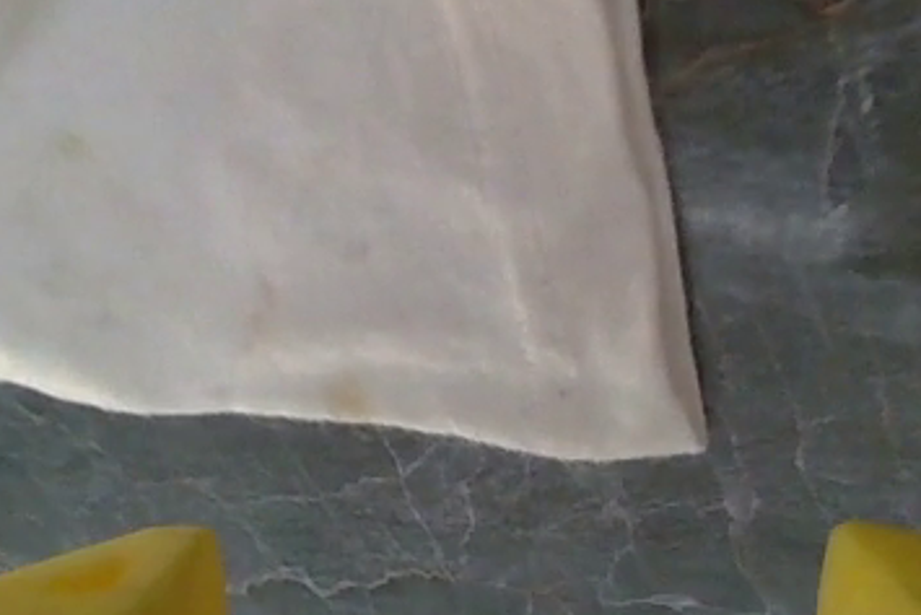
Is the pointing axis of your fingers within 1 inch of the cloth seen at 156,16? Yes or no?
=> no
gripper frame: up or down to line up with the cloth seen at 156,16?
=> up
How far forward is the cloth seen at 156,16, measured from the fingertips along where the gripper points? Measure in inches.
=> approx. 2.3 inches
